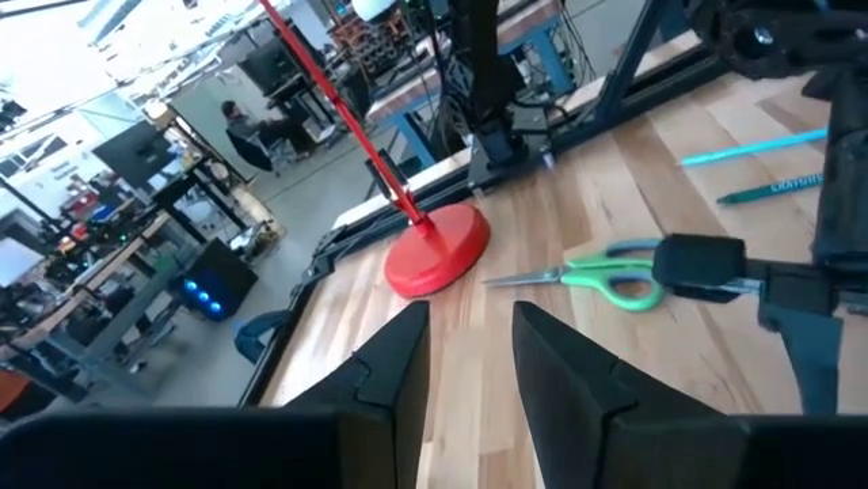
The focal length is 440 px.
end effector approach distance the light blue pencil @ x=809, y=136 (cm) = 29.5
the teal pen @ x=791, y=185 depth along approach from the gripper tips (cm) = 25.1
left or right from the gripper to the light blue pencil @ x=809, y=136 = right
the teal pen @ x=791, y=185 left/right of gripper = right
